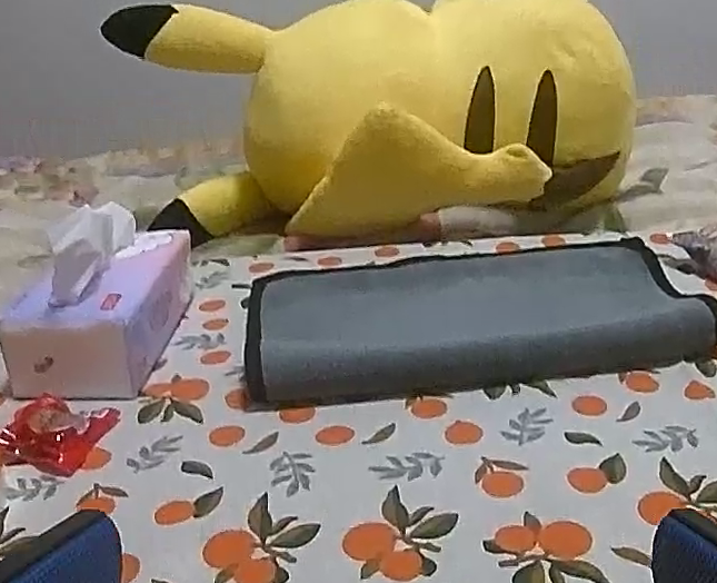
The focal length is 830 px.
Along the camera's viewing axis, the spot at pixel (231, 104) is 1.83 m out.
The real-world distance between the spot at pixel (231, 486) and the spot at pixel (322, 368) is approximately 0.10 m.
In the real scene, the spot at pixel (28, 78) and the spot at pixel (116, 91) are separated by 0.22 m, point to point.
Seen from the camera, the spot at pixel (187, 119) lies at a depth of 1.84 m.
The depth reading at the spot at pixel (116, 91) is 1.81 m.
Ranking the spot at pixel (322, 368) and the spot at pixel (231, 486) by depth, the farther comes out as the spot at pixel (322, 368).
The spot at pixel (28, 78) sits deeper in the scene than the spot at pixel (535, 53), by 1.04 m.
